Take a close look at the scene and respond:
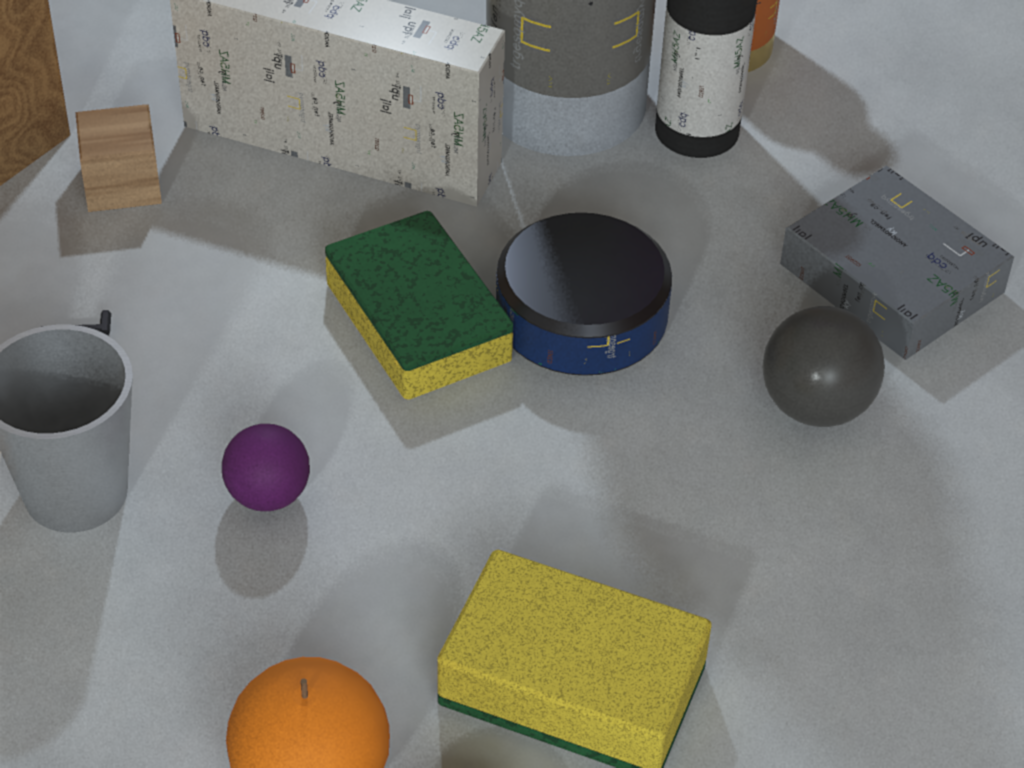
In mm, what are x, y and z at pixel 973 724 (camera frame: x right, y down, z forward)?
(195, 144, 932)

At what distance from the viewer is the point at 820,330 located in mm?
1007

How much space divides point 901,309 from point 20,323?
0.428 metres

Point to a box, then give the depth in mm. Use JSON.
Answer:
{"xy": [348, 87], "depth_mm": 1110}

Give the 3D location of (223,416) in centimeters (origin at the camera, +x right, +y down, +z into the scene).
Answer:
(-13.6, 1.5, 103.8)

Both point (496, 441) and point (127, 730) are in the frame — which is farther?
point (496, 441)

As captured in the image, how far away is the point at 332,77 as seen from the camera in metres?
1.109

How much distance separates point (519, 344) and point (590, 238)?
65 millimetres

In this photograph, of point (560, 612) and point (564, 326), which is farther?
point (564, 326)

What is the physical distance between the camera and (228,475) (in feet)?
3.212

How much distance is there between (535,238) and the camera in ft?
3.523

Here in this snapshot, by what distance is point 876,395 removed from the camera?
102.2cm

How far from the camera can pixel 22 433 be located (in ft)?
3.045

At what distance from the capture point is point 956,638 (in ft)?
3.155

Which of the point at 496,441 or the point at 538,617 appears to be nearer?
the point at 538,617

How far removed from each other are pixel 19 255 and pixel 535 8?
287 millimetres

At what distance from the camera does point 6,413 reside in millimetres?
973

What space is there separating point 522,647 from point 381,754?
0.079 metres
